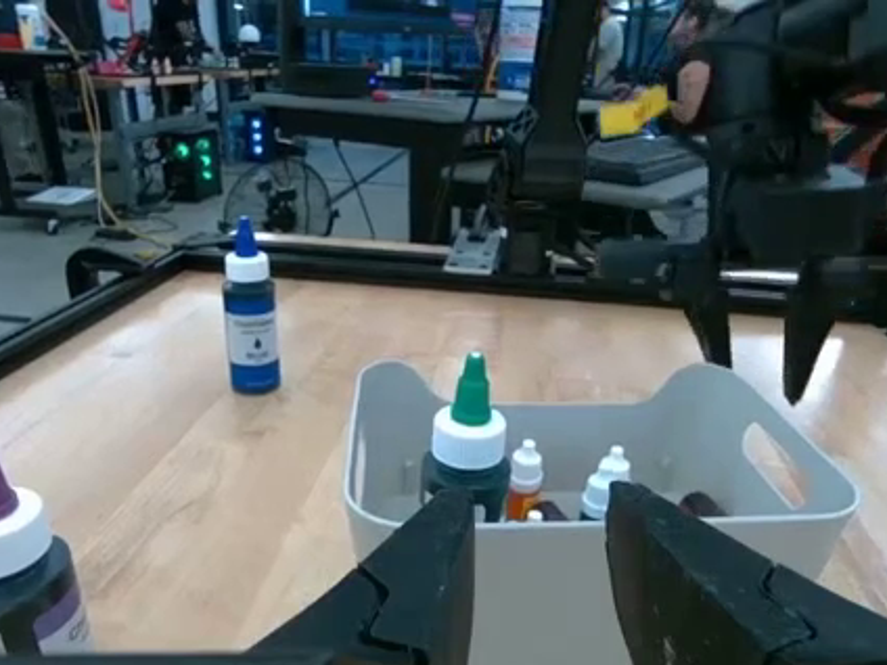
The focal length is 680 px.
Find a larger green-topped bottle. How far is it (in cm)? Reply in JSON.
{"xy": [463, 463], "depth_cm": 23.3}
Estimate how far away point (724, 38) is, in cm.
33.5
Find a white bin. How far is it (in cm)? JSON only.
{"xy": [547, 628], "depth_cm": 24.7}
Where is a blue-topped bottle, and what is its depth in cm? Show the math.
Pixel: (249, 291)
Opposite edges: (243, 218), (255, 391)
Apparent span = sqrt((255 - 243)**2 + (391 - 218)**2) = 173 px
Real span ~ 11.4 cm
Distance = focal length * real span / apparent span = 680 * 11.4 / 173 = 44.8 cm
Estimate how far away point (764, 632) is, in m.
0.061
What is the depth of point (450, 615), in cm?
7.6
